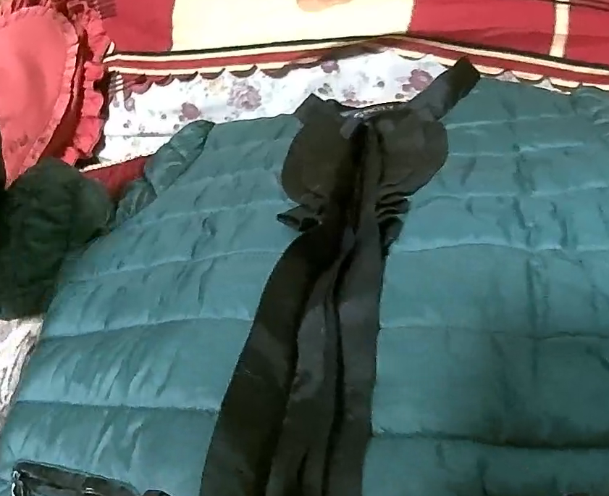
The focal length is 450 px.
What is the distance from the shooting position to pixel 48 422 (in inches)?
8.78

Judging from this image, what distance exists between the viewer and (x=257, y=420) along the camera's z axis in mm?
167

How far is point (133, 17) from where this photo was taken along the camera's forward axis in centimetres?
48.4

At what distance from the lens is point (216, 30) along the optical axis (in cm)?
46.5

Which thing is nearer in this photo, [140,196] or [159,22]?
[140,196]

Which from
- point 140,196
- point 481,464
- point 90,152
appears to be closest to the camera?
point 481,464

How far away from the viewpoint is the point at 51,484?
195 millimetres

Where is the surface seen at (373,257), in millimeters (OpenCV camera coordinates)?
(33, 4, 213)

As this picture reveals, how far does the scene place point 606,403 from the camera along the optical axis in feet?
0.424

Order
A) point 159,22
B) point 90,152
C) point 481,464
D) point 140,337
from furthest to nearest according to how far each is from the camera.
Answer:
1. point 90,152
2. point 159,22
3. point 140,337
4. point 481,464

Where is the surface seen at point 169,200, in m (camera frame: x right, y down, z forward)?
(-0.106, -0.041, 0.344)

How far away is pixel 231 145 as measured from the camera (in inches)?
15.61

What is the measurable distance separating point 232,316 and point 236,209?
10.1 cm

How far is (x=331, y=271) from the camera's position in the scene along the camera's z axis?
215mm

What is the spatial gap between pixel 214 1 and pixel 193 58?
73mm

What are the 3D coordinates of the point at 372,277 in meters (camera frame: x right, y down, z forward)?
(0.031, 0.013, 0.205)

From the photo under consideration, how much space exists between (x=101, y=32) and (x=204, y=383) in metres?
0.562

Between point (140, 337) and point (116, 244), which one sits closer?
point (140, 337)

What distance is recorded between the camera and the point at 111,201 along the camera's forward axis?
36.6 cm

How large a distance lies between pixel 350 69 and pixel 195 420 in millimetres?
377

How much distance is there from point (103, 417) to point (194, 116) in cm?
38.9

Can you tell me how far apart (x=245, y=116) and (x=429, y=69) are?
204 mm
